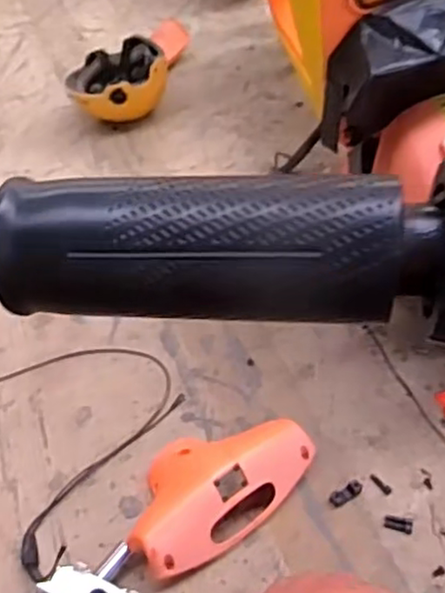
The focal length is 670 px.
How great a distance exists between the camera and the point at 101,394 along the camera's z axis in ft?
3.73

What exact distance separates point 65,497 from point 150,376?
26.8 centimetres

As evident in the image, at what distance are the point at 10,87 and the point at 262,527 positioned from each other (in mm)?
1589

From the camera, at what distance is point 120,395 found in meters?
1.14

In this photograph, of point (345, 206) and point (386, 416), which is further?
point (386, 416)

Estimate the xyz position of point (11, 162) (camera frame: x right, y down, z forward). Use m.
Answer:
(-0.542, -0.343, 1.716)

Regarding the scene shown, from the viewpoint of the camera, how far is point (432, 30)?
91.3cm

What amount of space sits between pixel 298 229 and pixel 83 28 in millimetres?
2426

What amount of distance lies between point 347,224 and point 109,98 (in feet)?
5.46

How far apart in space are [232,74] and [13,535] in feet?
4.97

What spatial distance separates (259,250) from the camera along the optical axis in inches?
6.05

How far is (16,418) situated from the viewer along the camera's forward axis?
1102mm

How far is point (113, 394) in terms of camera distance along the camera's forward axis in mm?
1138

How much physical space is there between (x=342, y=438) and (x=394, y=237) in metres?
0.98

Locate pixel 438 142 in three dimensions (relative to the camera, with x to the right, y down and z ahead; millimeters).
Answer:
(274, -195, 936)

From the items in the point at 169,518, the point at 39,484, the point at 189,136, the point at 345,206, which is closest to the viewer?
the point at 345,206

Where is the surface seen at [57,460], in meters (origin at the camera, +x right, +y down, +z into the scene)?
(-0.262, 0.261, 1.032)

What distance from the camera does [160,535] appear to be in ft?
2.80

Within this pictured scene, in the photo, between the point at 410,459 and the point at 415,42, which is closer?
the point at 415,42

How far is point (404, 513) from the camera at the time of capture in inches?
38.62

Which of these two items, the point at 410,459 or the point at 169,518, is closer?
the point at 169,518

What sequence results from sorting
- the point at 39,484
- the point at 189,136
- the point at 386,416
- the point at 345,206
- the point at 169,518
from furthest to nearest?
the point at 189,136 > the point at 386,416 > the point at 39,484 > the point at 169,518 > the point at 345,206

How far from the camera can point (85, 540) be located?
929 mm
